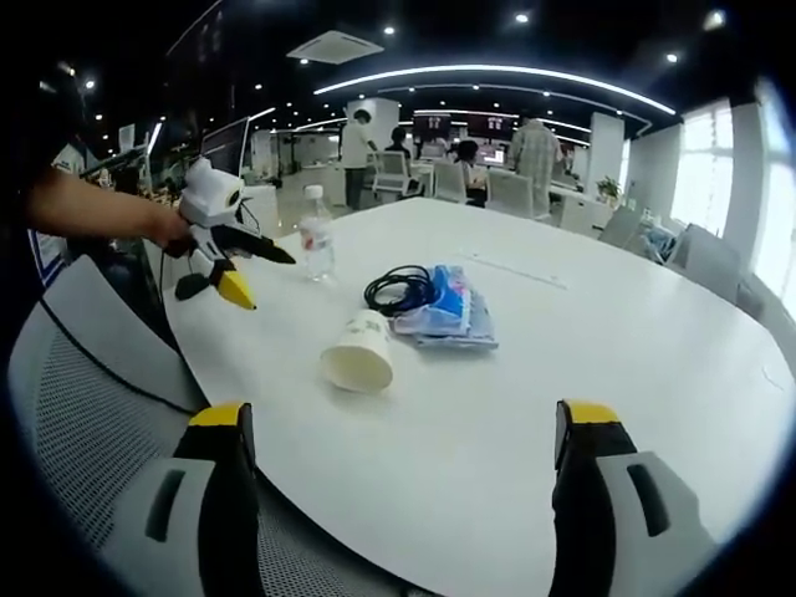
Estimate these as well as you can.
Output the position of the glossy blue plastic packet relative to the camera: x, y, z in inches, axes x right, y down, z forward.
[2.2, 0.7, 13.6]

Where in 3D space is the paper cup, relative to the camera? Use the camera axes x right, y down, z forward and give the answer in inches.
[-1.7, 2.3, 9.9]

